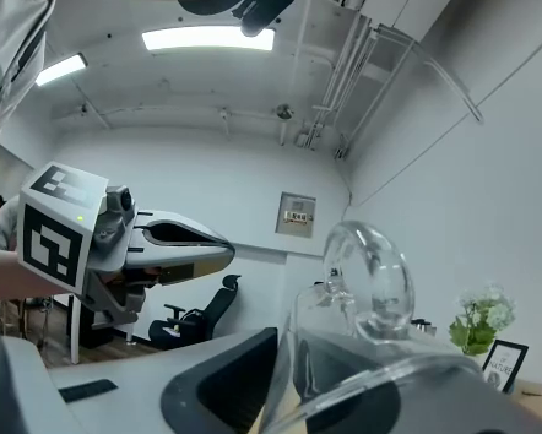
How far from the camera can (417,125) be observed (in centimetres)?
118.0

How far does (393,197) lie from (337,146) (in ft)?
4.318

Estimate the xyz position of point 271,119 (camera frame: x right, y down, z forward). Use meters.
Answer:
(0.000, -1.248, 2.267)

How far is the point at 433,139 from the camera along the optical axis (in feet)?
3.316

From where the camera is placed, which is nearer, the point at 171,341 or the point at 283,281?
the point at 171,341

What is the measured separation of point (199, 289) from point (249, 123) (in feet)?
7.240

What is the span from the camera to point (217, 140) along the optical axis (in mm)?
2514

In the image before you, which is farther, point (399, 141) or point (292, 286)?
point (292, 286)

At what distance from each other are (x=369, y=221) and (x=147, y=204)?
268.0 centimetres

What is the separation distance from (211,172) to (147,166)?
975 mm

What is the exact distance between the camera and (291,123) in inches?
89.71

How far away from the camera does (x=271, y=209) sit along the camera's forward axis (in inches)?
89.04

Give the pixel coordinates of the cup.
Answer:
(370, 288)

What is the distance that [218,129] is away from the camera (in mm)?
2558

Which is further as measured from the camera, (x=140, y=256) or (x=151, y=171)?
(x=151, y=171)

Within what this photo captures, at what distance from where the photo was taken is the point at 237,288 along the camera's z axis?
1.847 meters

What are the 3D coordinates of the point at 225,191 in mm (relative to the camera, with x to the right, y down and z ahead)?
(-573, -319, 2298)

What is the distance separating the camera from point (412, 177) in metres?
1.219
